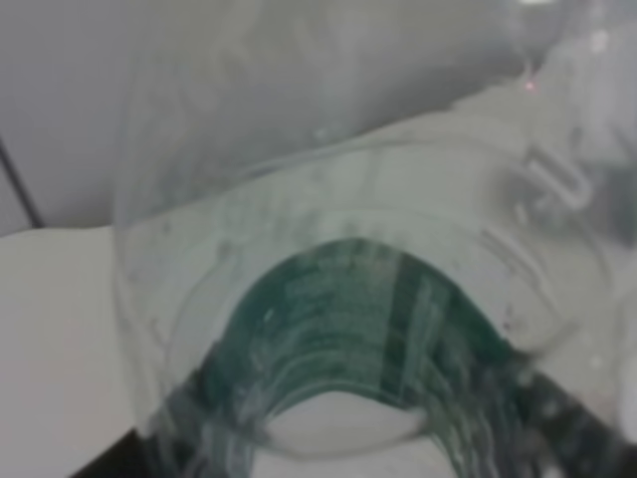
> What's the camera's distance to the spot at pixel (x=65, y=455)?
About 21.6 cm
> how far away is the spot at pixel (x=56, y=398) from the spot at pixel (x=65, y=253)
About 9.0 cm
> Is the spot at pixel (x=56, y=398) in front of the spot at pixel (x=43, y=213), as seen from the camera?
Yes
